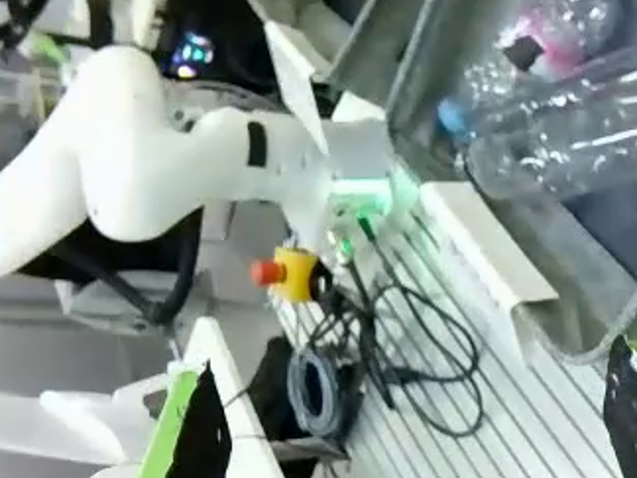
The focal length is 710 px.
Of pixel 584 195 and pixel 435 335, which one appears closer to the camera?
pixel 584 195

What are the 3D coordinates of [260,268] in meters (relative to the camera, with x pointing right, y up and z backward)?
(-0.085, -0.043, -1.045)

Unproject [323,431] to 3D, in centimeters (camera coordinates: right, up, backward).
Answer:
(0.4, -27.2, -99.3)

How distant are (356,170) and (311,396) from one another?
13.82 inches

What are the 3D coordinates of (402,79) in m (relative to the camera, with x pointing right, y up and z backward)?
(0.064, 0.124, -0.549)

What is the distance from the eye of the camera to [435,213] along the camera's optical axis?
508 mm

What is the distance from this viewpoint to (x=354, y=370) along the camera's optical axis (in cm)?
97.4

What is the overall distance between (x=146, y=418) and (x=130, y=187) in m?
0.455

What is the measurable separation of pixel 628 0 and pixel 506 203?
0.589 ft

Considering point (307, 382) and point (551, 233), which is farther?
point (307, 382)

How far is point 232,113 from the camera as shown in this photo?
2.778 ft

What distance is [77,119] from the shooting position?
78.6 centimetres

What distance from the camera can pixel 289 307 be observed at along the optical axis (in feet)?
3.797

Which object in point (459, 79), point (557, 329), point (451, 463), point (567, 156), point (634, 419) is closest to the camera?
point (634, 419)

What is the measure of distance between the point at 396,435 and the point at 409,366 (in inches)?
3.92

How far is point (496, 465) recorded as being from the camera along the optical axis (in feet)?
2.495

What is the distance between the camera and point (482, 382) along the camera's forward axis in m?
0.784

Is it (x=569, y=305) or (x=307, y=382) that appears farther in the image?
(x=307, y=382)

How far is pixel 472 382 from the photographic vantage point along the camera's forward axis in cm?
79.9

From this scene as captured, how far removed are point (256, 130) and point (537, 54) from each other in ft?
1.437

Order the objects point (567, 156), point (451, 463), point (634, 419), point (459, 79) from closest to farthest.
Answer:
point (634, 419) → point (567, 156) → point (459, 79) → point (451, 463)

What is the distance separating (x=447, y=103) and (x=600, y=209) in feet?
0.502

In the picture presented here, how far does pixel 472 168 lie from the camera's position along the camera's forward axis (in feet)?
1.699
